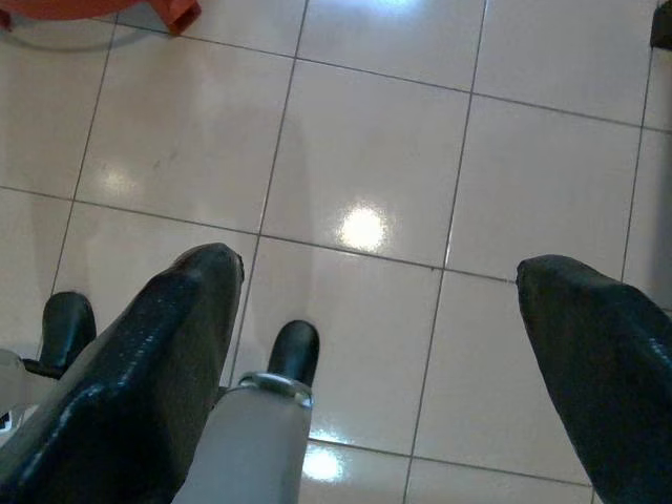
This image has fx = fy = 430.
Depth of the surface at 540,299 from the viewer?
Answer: Its depth is about 9.0 centimeters.
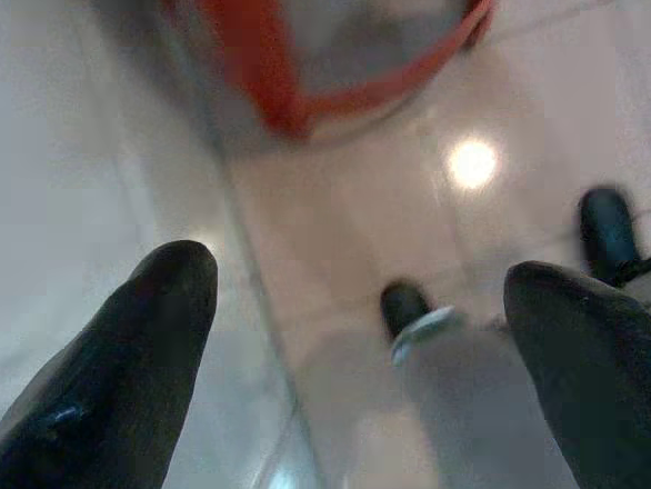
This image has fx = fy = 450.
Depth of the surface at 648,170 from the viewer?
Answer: Its depth is about 57.8 centimeters.
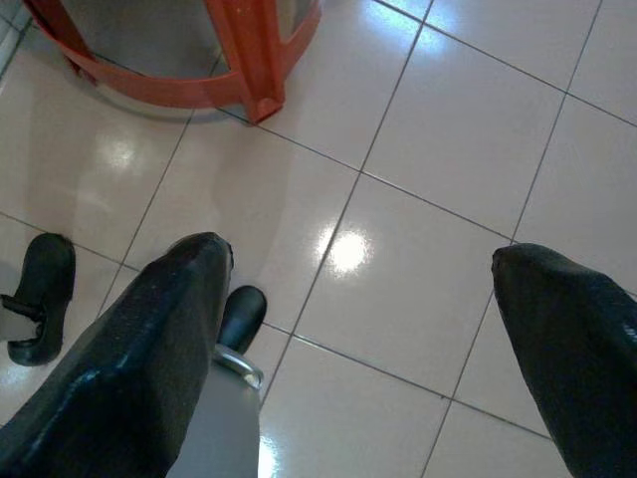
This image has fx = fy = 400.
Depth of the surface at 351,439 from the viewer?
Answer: Its depth is about 65.3 centimeters.
